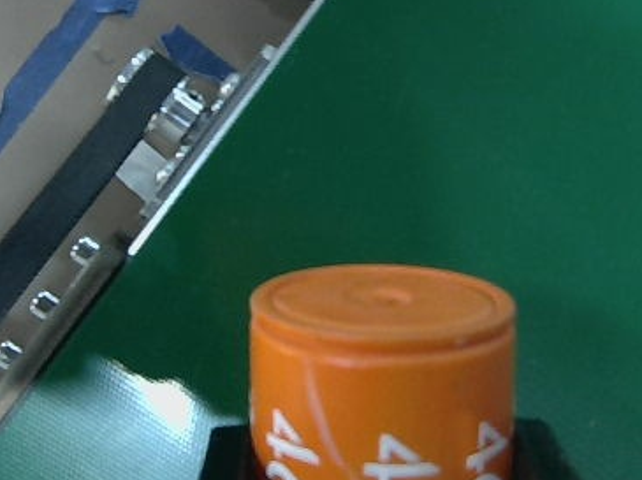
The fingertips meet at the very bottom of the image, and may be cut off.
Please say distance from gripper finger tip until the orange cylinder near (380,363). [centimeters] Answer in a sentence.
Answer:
From the end effector fingertips to the orange cylinder near (380,363) it is 4.2 cm.
